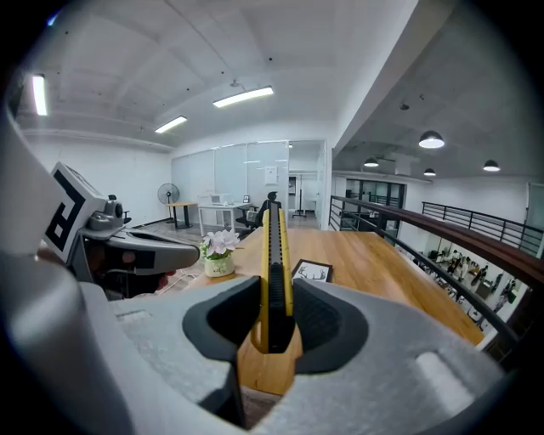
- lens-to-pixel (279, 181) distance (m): 3.17
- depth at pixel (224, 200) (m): 2.87
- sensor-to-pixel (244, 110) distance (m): 2.83
